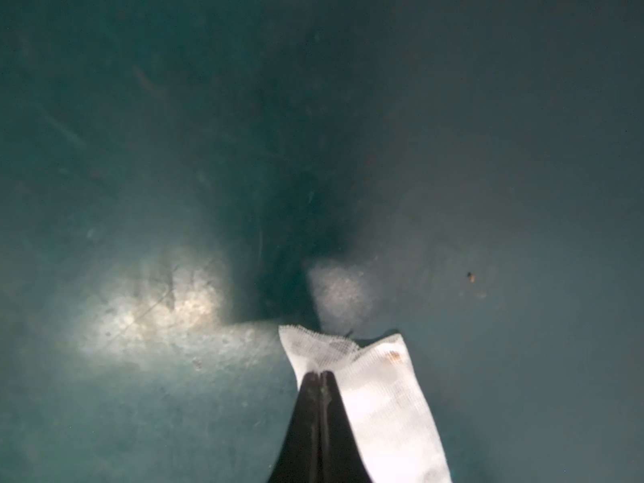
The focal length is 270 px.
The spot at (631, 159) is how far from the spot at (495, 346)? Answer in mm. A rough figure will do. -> 82 mm
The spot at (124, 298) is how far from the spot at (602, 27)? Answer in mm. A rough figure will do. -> 164 mm
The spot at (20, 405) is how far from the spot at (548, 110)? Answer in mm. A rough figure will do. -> 200 mm
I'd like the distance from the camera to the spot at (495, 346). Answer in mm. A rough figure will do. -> 124 mm
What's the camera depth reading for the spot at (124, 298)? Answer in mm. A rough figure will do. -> 85 mm
